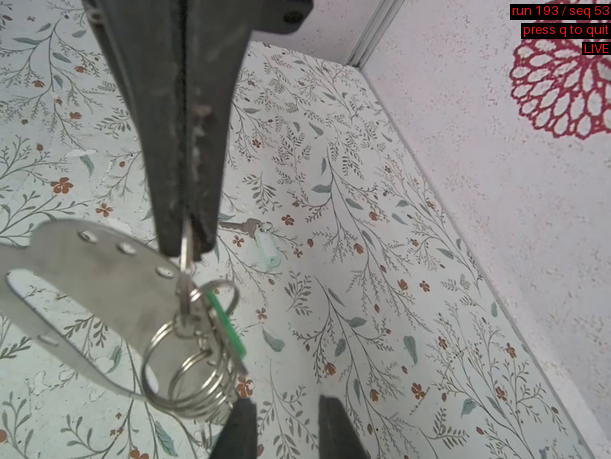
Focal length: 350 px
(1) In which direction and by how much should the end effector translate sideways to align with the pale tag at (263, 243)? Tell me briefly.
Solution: 26 mm to the left, roughly.
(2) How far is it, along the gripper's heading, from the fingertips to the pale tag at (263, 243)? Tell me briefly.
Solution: Estimated 292 mm.
